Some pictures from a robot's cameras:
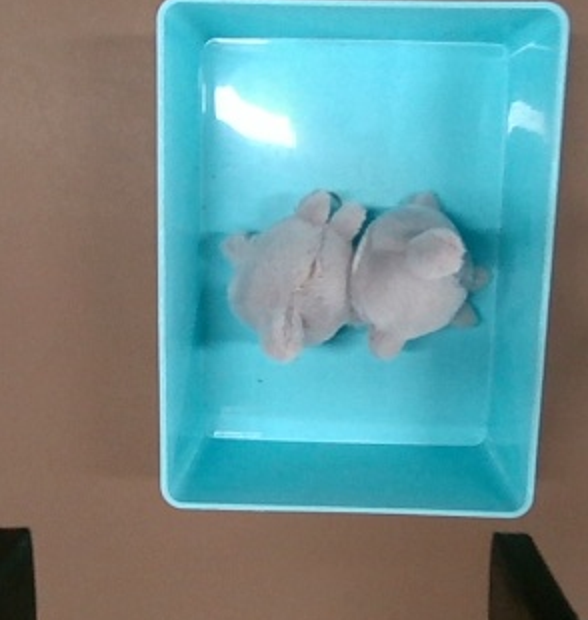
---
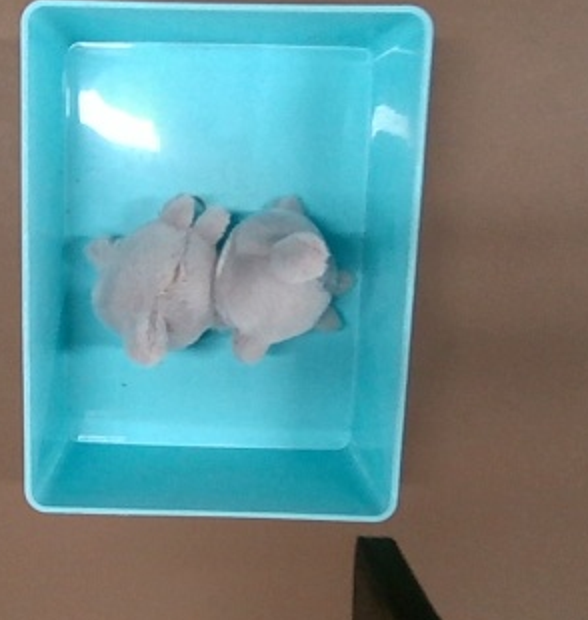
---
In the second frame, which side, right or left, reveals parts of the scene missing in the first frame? right
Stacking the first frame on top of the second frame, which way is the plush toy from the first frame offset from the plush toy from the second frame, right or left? right
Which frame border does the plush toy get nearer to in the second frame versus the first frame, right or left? left
